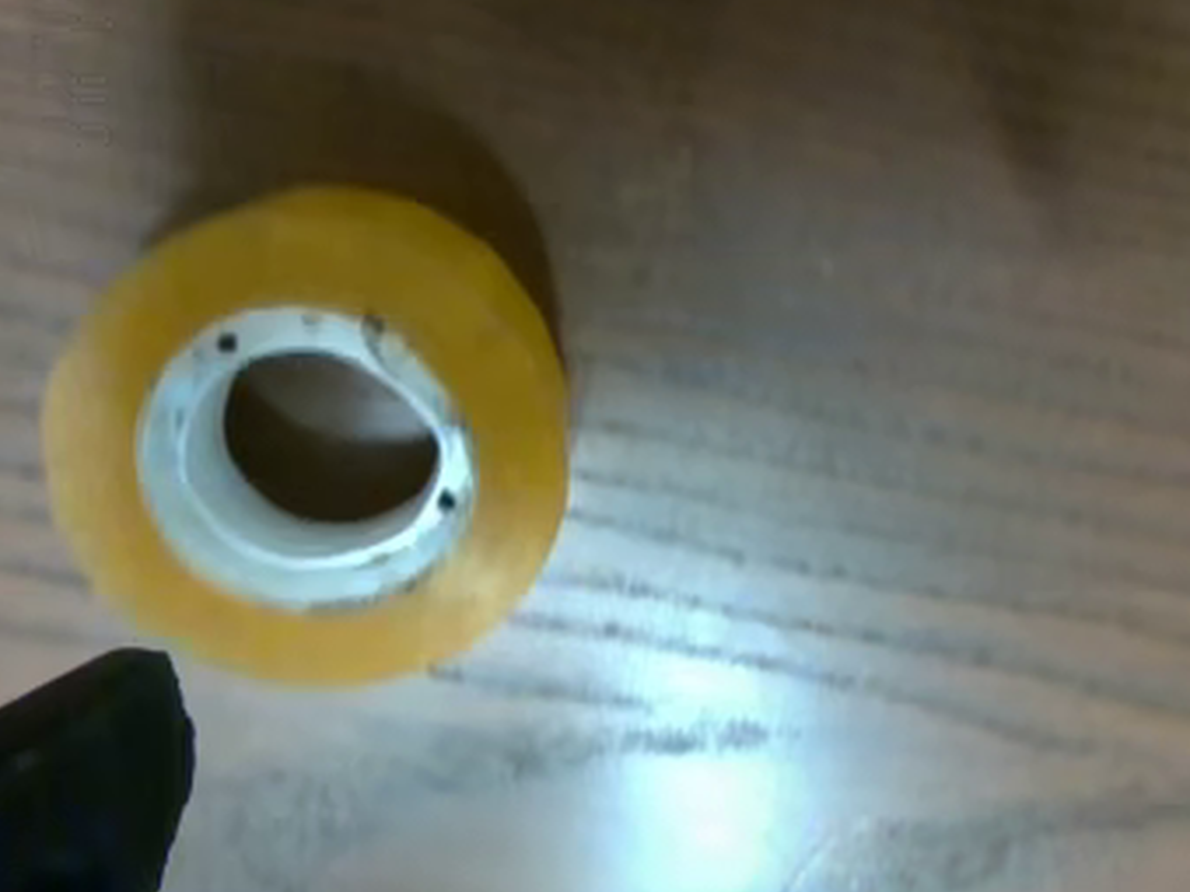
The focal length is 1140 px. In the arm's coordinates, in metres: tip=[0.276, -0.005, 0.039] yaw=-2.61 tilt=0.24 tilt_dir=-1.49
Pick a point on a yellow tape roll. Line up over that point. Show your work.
Yellow tape roll: pixel (306, 435)
Going straight down, the gripper lands at: (655, 486)
Gap right in the image: about -0.043 m
Gap up in the image: about 0.008 m
Image right, in the arm's axes = (cos(yaw), sin(yaw)) = (cos(-2.61), sin(-2.61)) = (-0.862, -0.507)
Image up, in the arm's axes = (-sin(yaw), cos(yaw)) = (0.507, -0.862)
Move = gap right * image right + gap up * image up = -0.043 * (-0.862, -0.507) + 0.008 * (0.507, -0.862) = (0.041, 0.015) m
Target = tip + move = (0.276, -0.005) + (0.041, 0.015) = (0.317, 0.010) m
Distance to move = sqrt(0.041^2 + 0.015^2) = 0.044 m
Lined up to begin with (within 0.02 m)? 0.044 >= 0.02, so no
